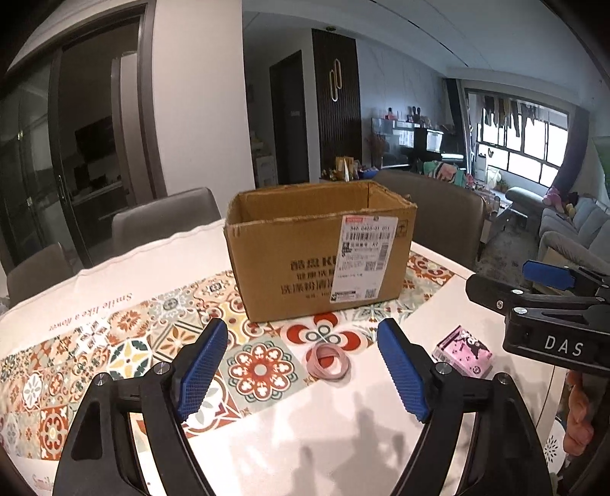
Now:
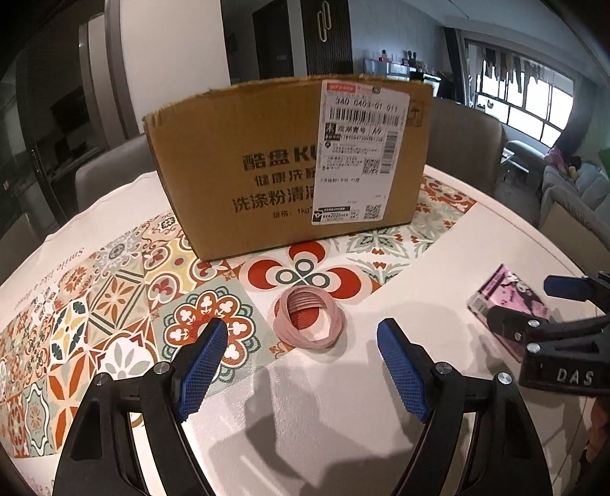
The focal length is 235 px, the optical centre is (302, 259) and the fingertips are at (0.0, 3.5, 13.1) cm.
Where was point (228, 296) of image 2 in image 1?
[274, 348]
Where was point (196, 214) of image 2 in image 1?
[255, 294]
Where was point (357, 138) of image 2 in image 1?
[362, 250]
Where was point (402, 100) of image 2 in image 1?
[392, 222]
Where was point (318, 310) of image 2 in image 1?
[333, 357]
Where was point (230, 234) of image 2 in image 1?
[275, 307]
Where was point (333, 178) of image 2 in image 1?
[345, 275]
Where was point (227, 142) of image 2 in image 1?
[282, 253]
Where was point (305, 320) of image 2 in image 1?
[325, 363]
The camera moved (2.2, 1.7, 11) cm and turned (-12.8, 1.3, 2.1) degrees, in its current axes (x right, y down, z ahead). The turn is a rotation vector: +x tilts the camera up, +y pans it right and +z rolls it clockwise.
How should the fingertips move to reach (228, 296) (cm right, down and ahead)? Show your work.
In image 1: (274, 348)
Lens distortion: small
Without the rotation = (274, 348) rotated by (12.8, -1.3, -2.1) degrees = (272, 293)
Disparity in x = 272 - 228 = 44 px
Pixels from centre = 272 - 302 = -30 px
Depth = (focal length × move right - pixels from centre × move ahead) / disparity = (235 × 2.2 - (-30) × 11) / 44 = (517 - (-330)) / 44 = 847 / 44 = 19.2 cm
Right of the camera ≈ -6.3 cm
Down from the camera ≈ 3.2 cm
Offset = (right, down, depth) - fingertips = (-6.3, 3.2, 19.2) - (0.0, 3.5, 13.1) = (-6.3, -0.3, 6.1) cm
Is that point where the fingertips would close? no
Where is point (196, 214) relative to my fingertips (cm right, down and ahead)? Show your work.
In image 1: (255, 294)
Lens distortion: too large to triangulate
Depth ≈ 17.6 cm
Right of the camera ≈ -8.7 cm
Down from the camera ≈ -3.7 cm
Offset = (right, down, depth) - fingertips = (-8.7, -3.7, 17.6) - (0.0, 3.5, 13.1) = (-8.7, -7.2, 4.5) cm
Is that point where the fingertips would close? no
